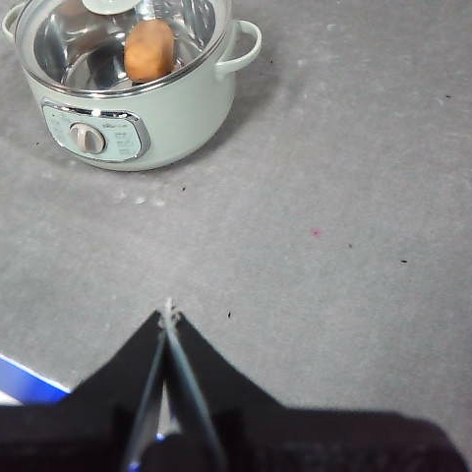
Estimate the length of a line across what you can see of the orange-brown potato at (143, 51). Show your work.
True span ~ 5.8 cm
Opposite edges: (124, 51), (173, 51)
Span in pixels = 173 - 124 = 49 px
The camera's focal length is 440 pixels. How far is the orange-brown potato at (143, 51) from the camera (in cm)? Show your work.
Distance from the camera = focal length * true span / span in pixels = 440 * 5.8 / 49 = 52.1 cm
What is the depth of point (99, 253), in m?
0.499
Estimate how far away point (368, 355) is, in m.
0.411
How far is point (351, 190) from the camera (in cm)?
50.0
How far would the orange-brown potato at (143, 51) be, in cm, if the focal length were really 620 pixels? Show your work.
Distance from the camera = focal length * true span / span in pixels = 620 * 5.8 / 49 = 73.4 cm
